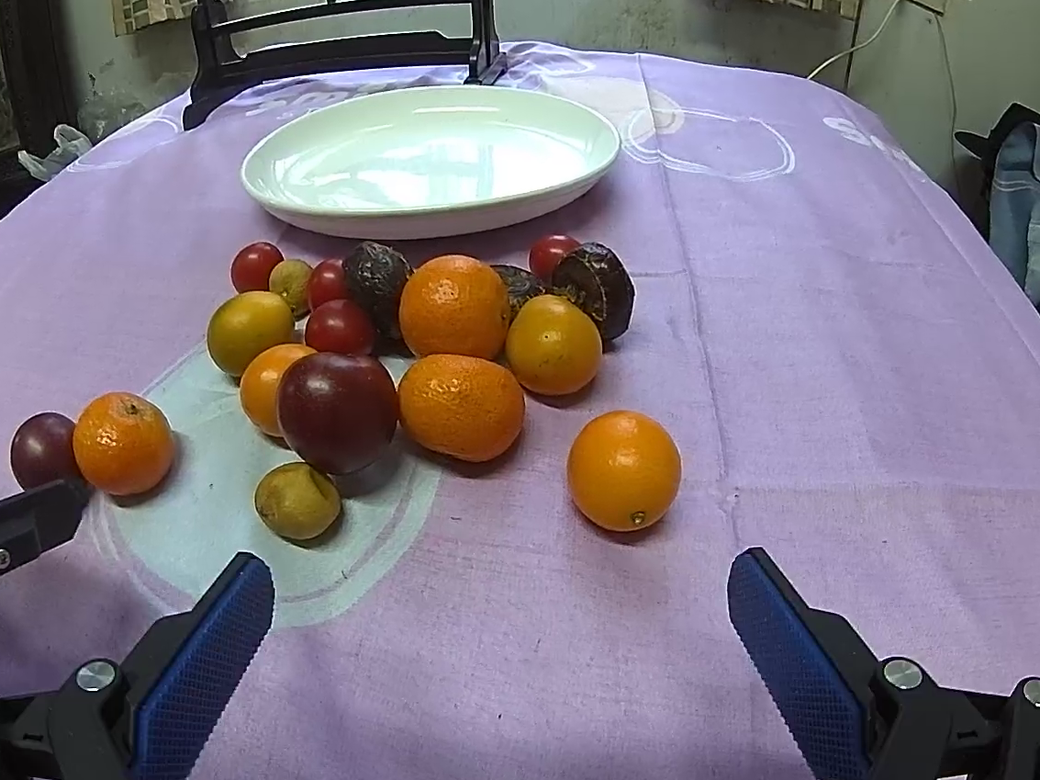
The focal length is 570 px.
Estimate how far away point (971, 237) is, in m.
0.33
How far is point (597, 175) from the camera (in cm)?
30.2
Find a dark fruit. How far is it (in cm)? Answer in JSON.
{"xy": [334, 402], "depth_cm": 17.1}
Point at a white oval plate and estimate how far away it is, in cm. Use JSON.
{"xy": [426, 162], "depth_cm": 38.3}
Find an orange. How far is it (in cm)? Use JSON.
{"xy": [462, 406], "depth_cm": 18.3}
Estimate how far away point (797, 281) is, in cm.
27.8
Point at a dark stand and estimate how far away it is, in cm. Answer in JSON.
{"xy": [222, 74], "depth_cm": 55.8}
